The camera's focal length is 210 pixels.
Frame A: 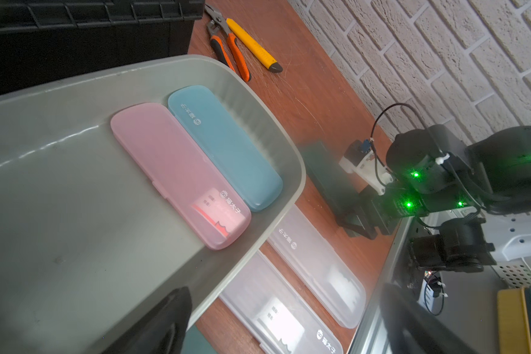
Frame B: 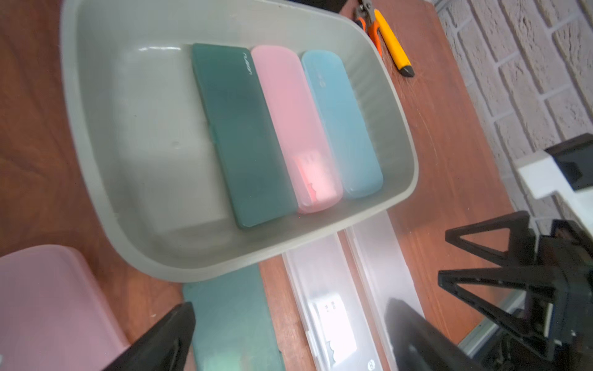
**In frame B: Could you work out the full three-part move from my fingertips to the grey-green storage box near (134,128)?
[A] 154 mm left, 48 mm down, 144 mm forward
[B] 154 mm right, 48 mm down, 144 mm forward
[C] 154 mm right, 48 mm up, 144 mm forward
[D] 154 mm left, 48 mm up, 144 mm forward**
[D] 154 mm left, 48 mm up, 144 mm forward

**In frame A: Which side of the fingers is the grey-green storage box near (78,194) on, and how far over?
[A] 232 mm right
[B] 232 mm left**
[B] 232 mm left

